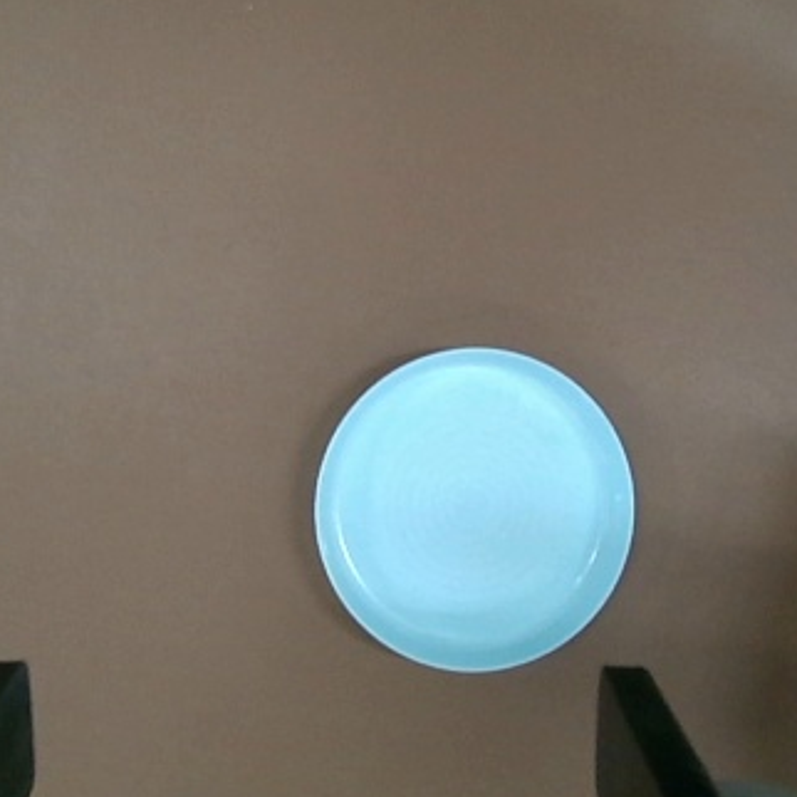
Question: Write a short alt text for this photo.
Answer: A light blue plate sits on a plain brown surface, with dark gripper fingers at the bottom edge.

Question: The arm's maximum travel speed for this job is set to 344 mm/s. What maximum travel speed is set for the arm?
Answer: 344 mm/s

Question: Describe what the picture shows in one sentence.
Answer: Seen from above, an empty light blue plate rests on a brown surface, with parts of a dark gripper visible along the bottom of the frame.

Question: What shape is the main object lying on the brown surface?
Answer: Round

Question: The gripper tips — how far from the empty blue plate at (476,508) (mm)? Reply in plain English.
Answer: Around 409 mm, I'd say.

